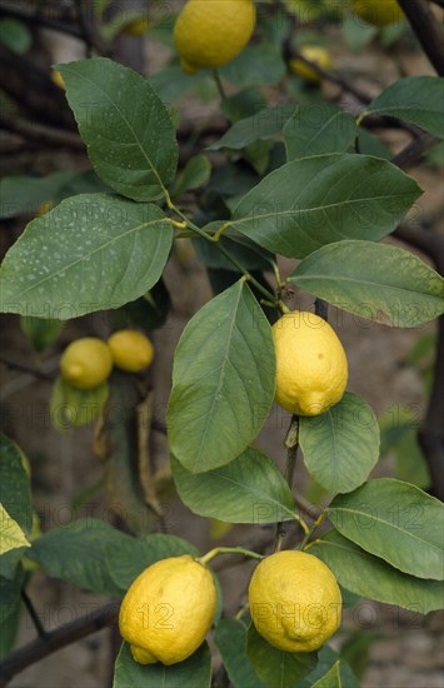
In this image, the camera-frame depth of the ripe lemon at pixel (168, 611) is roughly 34.5 inches.
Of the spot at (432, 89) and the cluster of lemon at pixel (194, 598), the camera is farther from the spot at (432, 89).
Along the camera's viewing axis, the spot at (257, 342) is 35.3 inches out.
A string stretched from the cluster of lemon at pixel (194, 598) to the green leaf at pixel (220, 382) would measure 5.3 inches.
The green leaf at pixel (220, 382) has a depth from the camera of 34.9 inches.
